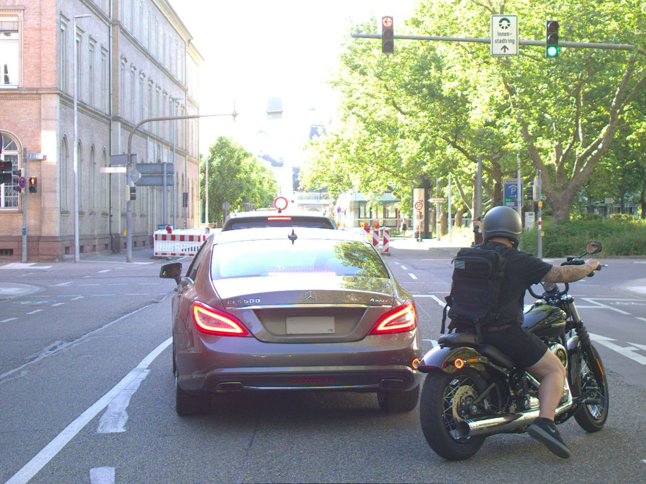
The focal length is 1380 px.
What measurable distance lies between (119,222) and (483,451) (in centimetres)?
5231

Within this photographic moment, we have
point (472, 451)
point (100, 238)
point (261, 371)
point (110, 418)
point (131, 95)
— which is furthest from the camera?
point (131, 95)

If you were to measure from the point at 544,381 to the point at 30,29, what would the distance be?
4210 cm

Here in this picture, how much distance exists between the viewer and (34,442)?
9556 millimetres

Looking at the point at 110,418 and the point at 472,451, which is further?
the point at 110,418

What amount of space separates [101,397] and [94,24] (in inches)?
1706

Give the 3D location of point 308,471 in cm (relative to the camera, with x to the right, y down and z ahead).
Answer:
(-9, 140, 848)

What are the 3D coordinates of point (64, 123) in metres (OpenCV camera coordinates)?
(-9.02, -4.11, 48.29)

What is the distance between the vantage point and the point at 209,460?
344 inches

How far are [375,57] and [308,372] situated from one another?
66.3 metres

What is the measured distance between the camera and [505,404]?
8822 millimetres

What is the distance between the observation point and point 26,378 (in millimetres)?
13588

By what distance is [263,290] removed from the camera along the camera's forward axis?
32.1 feet

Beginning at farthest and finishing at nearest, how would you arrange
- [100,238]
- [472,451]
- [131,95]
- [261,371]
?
[131,95]
[100,238]
[261,371]
[472,451]

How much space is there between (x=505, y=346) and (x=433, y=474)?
37.6 inches

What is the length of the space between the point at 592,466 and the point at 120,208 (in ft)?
172

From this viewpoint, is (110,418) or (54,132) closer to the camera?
(110,418)

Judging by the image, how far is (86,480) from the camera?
8216 mm

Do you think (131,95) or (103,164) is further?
(131,95)

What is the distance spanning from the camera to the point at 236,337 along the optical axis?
9.67 m

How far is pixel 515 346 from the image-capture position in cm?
872

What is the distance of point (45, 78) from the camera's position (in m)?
48.3

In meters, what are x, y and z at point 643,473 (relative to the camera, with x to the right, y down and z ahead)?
(1.94, 1.39, 8.38)
